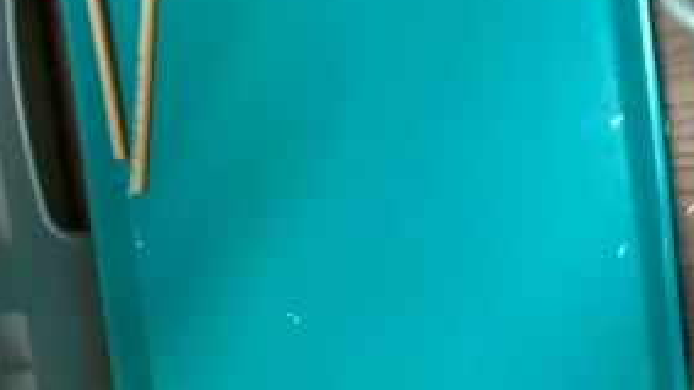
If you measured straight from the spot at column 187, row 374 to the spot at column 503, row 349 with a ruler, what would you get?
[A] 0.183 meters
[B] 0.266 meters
[A]
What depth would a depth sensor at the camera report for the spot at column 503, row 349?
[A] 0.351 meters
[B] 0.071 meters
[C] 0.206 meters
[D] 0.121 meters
[A]
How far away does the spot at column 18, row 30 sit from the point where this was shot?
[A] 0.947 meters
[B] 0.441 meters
[B]
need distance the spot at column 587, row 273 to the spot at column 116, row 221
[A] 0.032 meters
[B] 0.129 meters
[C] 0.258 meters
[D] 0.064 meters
[C]
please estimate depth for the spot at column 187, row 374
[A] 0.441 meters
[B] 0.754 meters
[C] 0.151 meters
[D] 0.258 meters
[A]
